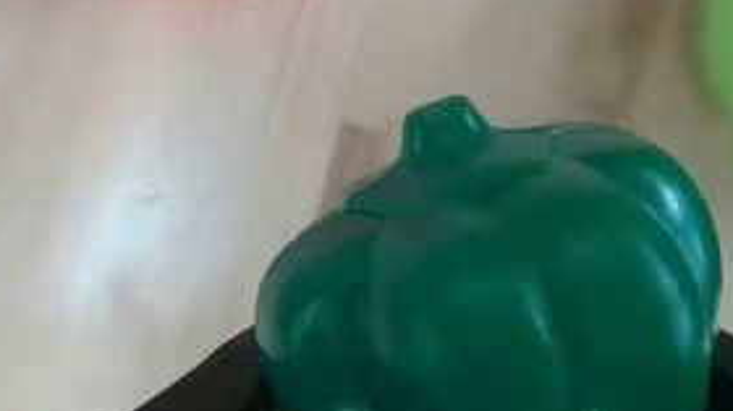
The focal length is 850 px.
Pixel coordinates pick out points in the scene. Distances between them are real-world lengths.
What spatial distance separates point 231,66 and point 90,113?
0.031 metres

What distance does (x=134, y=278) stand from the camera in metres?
0.182

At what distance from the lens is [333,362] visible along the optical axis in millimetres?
83

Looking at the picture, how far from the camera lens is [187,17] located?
0.187 metres

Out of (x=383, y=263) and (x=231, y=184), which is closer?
(x=383, y=263)

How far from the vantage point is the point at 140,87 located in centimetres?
18.5

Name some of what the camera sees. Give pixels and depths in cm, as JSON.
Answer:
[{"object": "green pepper", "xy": [490, 359], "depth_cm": 7.6}]

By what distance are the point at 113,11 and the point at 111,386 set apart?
0.079 meters

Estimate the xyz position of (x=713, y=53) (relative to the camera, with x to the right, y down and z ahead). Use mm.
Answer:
(76, -33, 182)

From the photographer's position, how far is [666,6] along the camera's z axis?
0.656 feet

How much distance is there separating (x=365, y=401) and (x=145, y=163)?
0.378 ft

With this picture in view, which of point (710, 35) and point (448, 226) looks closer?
point (448, 226)

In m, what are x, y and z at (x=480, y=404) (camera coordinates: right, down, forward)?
(0.010, 0.018, 0.077)

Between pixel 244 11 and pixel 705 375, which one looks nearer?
pixel 705 375

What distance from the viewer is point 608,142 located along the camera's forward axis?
0.093 m

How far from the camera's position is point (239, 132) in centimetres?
18.7

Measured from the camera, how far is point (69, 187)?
0.182 meters

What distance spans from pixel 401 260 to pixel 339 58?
11.6 cm
